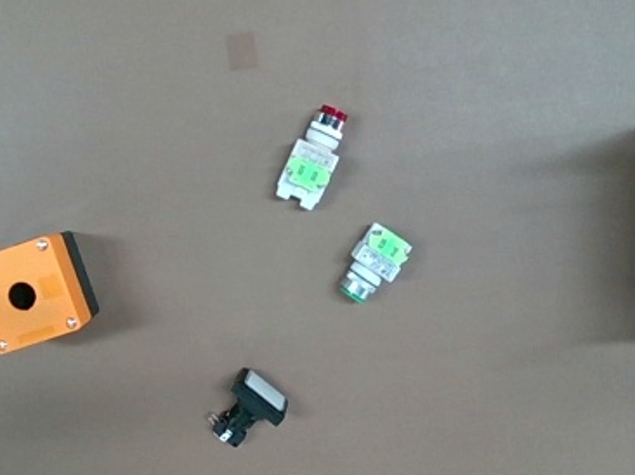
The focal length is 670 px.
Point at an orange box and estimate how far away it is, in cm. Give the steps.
Position in the image: (32, 288)
Opposite edges: (16, 246), (49, 339)
Size in the image = √((49 − 16)² + (339 − 246)²) = 99 px
Physical size ≈ 7.6 cm
Distance from the camera = focal length × physical size / size in the image = 670 × 7.6 / 99 = 51.4 cm
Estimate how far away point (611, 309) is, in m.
0.59
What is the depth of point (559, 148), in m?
0.57
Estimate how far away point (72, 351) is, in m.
0.59
